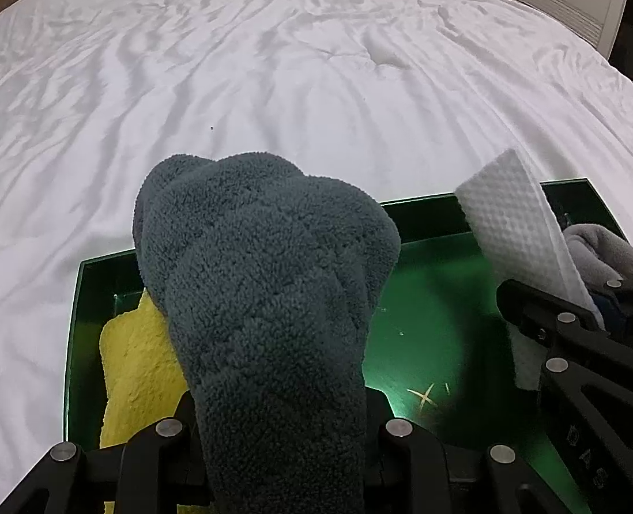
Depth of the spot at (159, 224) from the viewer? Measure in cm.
7.9cm

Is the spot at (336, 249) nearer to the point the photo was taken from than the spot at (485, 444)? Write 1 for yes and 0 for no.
1

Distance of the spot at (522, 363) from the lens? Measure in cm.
13.1cm

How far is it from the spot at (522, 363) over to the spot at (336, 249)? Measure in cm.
11.0cm

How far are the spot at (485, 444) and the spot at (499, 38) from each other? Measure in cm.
47.8cm

